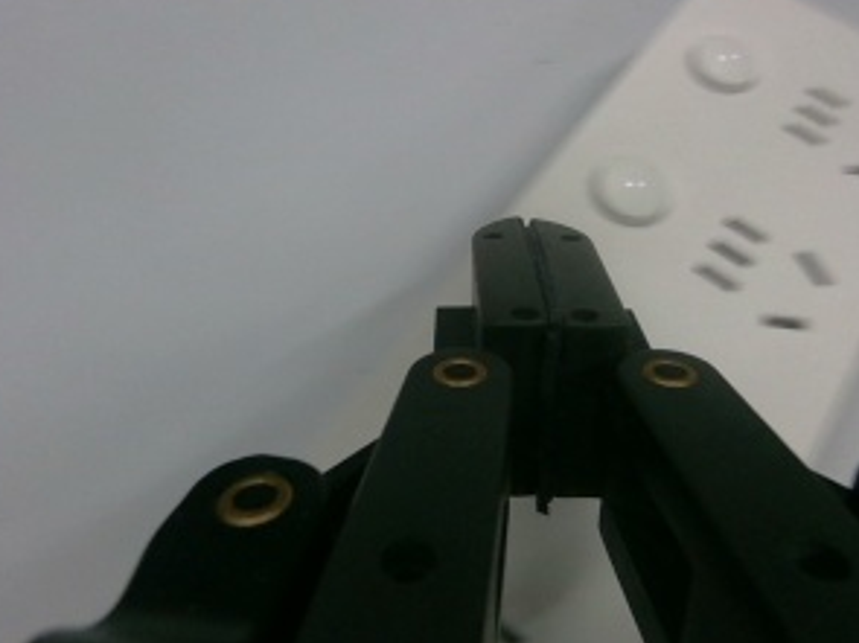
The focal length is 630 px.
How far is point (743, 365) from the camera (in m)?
0.11
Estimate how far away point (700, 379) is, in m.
0.08
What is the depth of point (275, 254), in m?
0.15
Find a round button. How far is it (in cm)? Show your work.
Location: (717, 59)
Endpoints: (688, 64), (752, 64)
Span in the image = 752 - 688 = 64 px
Physical span: about 1.4 cm
Distance from the camera = focal length * physical span / span in the image = 630 * 1.4 / 64 = 13.8 cm
